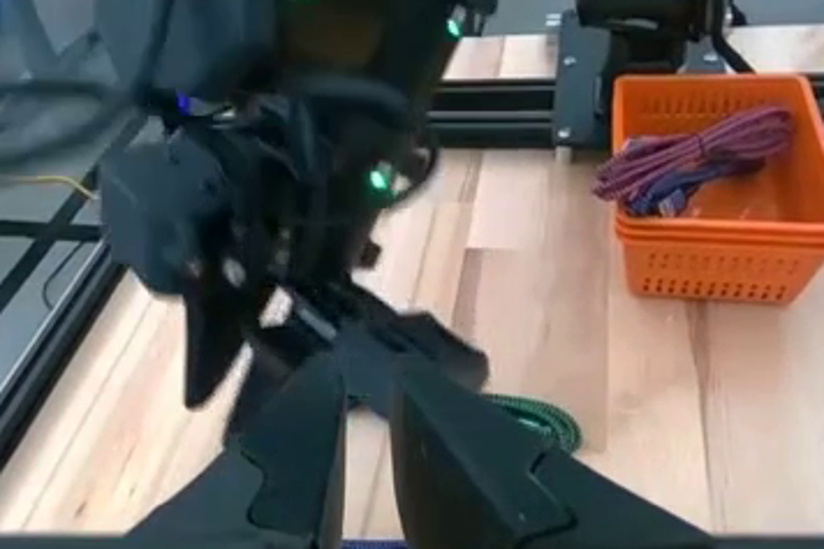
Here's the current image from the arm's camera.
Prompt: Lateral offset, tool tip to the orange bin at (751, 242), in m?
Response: Right by 0.227m.

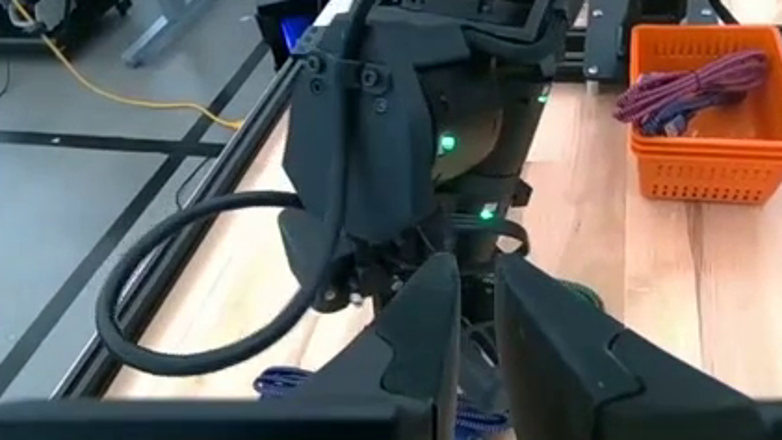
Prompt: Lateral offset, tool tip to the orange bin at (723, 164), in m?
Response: Right by 0.195m.

